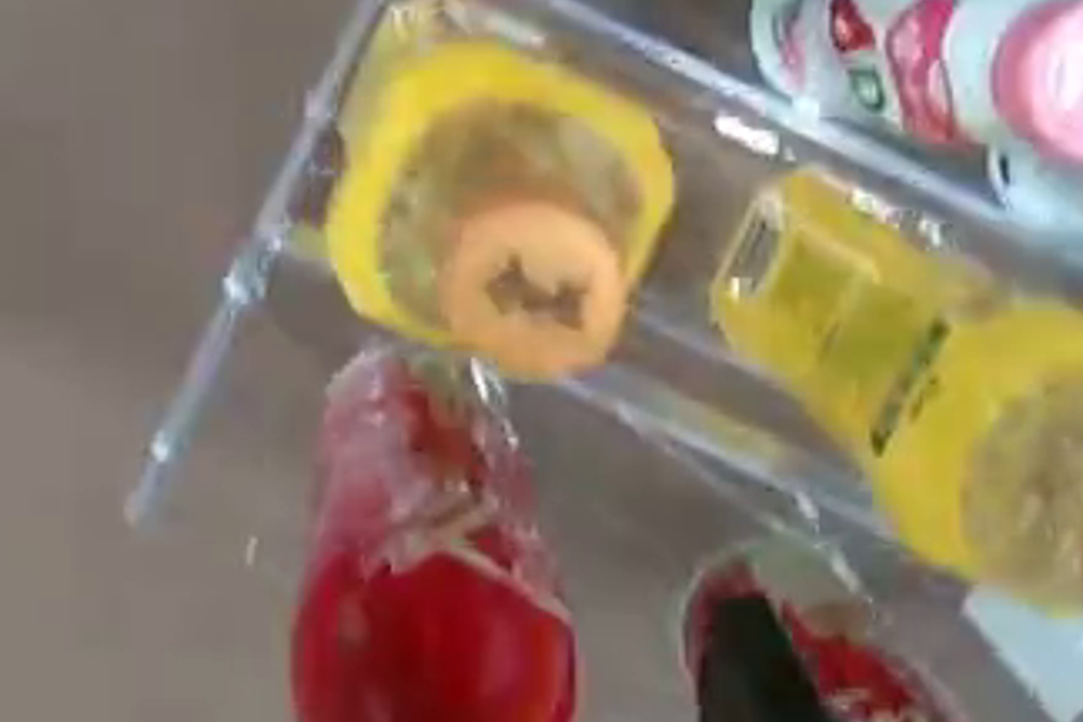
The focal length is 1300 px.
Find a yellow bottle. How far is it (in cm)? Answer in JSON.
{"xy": [1034, 446], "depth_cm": 25.1}
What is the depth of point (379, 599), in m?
0.189
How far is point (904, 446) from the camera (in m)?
0.274
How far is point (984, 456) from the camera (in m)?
0.255
